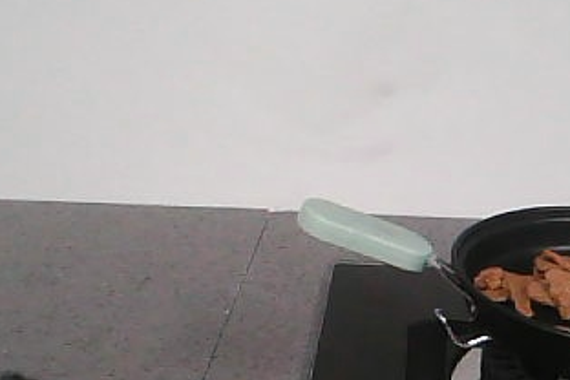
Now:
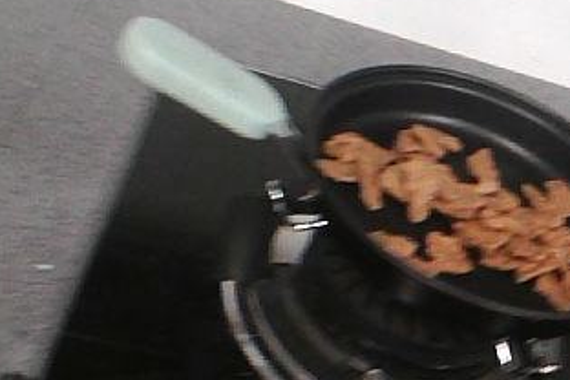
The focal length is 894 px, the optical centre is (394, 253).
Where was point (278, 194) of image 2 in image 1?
[444, 318]
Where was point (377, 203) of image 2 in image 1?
[530, 312]
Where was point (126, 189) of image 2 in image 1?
[318, 368]
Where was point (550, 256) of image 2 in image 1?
out of view
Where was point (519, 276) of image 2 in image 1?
out of view
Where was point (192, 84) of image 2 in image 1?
[363, 233]
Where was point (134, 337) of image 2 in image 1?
out of view
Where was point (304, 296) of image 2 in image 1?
out of view
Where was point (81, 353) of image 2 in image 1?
out of view
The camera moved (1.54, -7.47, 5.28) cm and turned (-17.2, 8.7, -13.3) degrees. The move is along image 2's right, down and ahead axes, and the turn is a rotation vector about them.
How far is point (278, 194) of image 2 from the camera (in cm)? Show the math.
Match in image 1: (444, 318)
Lens distortion: small
Without the rotation = (444, 318) rotated by (17.2, -8.7, 13.3) degrees = (323, 42)
Disparity in y = 42 − 194 = -152 px
Pixels from centre = 42 − 253 = -211 px
Depth = (focal length × move down − pixels from centre × move ahead) ÷ disparity = (894 × (-7.47) − (-211) × 5.28) ÷ (-152) = (-6678.18 − (-1114.08)) ÷ (-152) = -5564.1 ÷ (-152) = 36.6 cm
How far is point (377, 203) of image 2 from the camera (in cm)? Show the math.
Match in image 1: (530, 312)
Lens distortion: small
Without the rotation = (530, 312) rotated by (17.2, -8.7, 13.3) degrees = (409, 57)
Disparity in y = 57 − 203 = -146 px
Pixels from centre = 57 − 253 = -196 px
Depth = (focal length × move down − pixels from centre × move ahead) ÷ disparity = (894 × (-7.47) − (-196) × 5.28) ÷ (-146) = (-6678.18 − (-1034.88)) ÷ (-146) = -5643.3 ÷ (-146) = 38.7 cm
